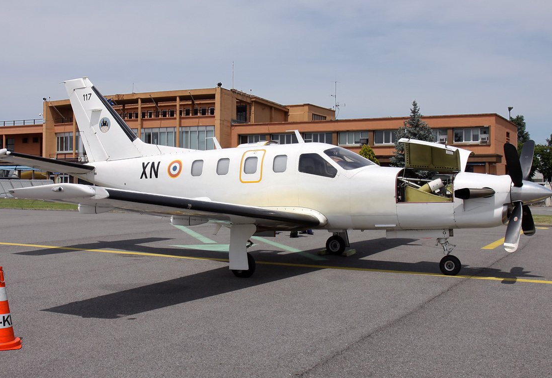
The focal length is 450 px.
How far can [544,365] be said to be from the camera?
4.19 meters

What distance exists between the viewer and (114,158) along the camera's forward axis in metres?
12.5

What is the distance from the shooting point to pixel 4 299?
474 cm

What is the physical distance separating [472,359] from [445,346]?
1.27ft

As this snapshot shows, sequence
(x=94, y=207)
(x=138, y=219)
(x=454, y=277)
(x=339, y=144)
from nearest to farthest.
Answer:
(x=94, y=207)
(x=454, y=277)
(x=138, y=219)
(x=339, y=144)

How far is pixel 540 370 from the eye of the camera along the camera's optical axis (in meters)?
4.09

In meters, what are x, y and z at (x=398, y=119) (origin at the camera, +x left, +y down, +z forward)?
(-12.26, -6.92, 45.70)

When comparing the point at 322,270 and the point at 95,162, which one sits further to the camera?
the point at 95,162

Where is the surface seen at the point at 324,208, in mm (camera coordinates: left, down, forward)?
(-949, 384, 8888)

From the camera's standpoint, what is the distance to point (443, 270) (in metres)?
8.34

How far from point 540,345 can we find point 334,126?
146 ft

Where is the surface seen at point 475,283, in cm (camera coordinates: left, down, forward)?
(-335, 160, 768)

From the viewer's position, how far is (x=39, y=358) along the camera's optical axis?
14.3 feet

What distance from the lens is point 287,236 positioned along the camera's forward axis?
577 inches

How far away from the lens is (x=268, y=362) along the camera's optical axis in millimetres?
4256

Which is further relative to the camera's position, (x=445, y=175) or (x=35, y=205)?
(x=35, y=205)

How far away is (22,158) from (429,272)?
806cm

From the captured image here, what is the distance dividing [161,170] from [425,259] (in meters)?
6.52

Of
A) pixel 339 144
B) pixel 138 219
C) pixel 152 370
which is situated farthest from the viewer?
pixel 339 144

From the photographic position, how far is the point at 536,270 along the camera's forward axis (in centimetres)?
889

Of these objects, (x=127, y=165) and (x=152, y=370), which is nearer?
(x=152, y=370)

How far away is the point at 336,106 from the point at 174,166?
5137cm

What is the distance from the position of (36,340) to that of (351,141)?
149ft
